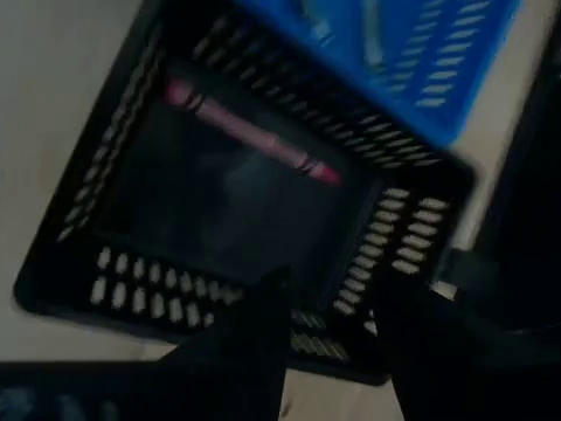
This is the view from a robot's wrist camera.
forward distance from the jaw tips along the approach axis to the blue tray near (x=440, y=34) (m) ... 0.106
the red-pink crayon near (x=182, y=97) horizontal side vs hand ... left
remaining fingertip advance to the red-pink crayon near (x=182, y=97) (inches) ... 2.8
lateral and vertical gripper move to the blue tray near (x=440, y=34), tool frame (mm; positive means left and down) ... (-57, -75)
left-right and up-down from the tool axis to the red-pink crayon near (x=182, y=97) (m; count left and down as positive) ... (0.060, -0.047)
